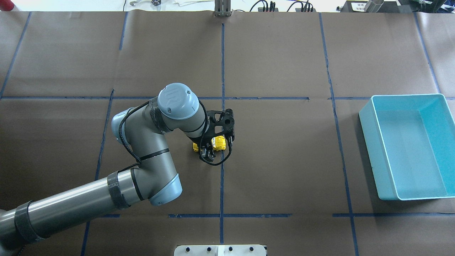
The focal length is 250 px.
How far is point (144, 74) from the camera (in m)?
0.932
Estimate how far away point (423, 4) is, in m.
1.165
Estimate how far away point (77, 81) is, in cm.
91.8
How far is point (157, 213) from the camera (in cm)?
75.7
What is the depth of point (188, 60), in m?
0.952
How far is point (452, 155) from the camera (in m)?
0.776
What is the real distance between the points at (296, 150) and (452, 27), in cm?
87.1
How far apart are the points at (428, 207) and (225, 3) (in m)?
0.988
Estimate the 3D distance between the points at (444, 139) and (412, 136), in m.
0.083
